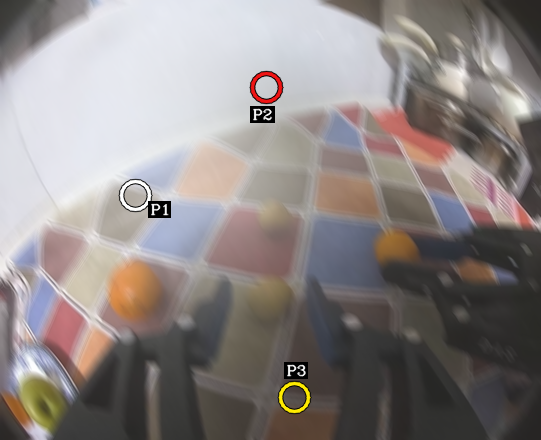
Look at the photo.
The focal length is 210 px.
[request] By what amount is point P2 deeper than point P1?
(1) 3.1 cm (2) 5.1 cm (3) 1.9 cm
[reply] (2)
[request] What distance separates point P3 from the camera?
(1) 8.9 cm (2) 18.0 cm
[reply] (1)
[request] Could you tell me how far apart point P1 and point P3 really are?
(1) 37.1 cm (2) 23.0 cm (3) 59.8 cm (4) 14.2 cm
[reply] (2)
